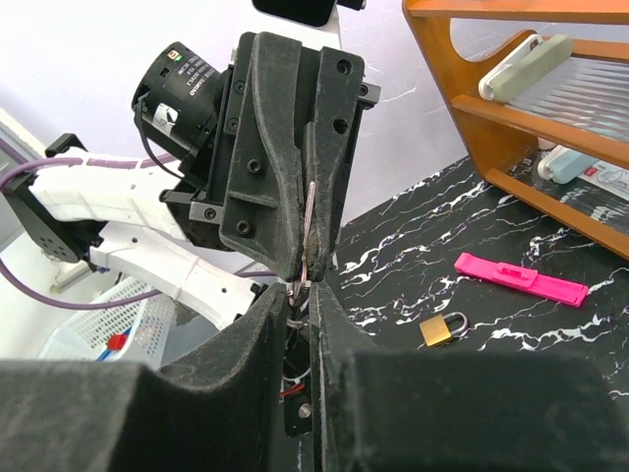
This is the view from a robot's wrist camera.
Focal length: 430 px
- Give the depth of pixel (344, 295) relative to the camera. Round it.
- ~67cm.
- What is the distance between the camera and pixel (577, 346)? Round it.
- ~43cm.
- So how far away from us is pixel (175, 329) in this picture? Round it.
- ~90cm.
- Pixel (409, 249) is how far from pixel (213, 104)? Round it.
- ~46cm.
- How far from the camera would you say pixel (227, 158) is? Round it.
- ~22cm.
